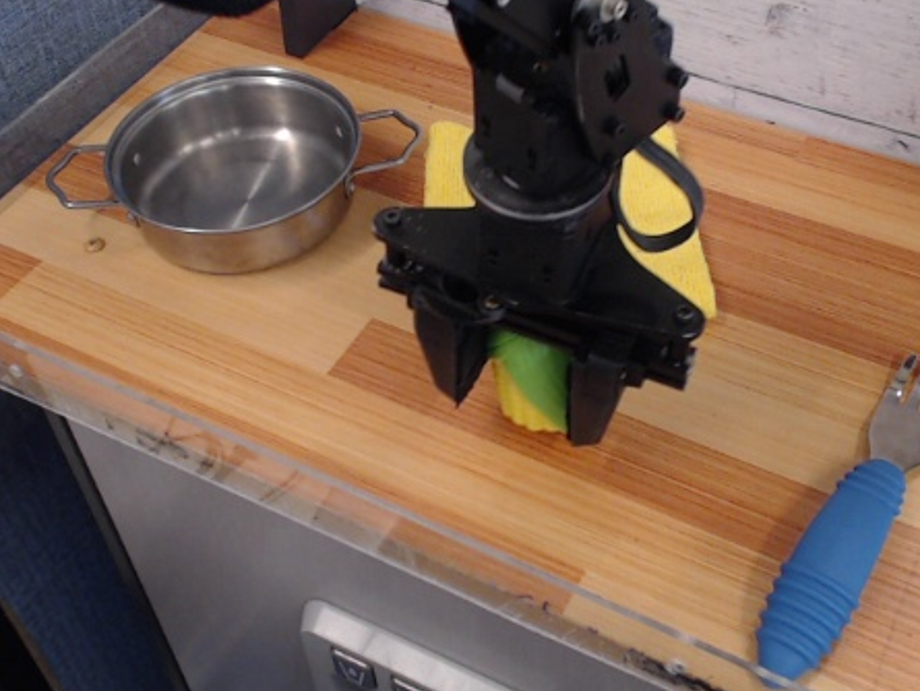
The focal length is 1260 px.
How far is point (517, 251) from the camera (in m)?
0.34
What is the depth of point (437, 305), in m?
0.38
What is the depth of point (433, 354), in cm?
39.3
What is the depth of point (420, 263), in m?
0.39
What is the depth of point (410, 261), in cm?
38.9
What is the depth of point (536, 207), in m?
0.32
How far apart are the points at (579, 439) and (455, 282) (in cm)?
6.5
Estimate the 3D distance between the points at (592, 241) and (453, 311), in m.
0.05
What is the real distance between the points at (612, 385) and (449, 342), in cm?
5.3
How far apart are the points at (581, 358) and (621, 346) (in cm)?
1.2
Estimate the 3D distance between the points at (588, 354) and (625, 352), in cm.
1.1
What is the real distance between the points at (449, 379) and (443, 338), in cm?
2.3
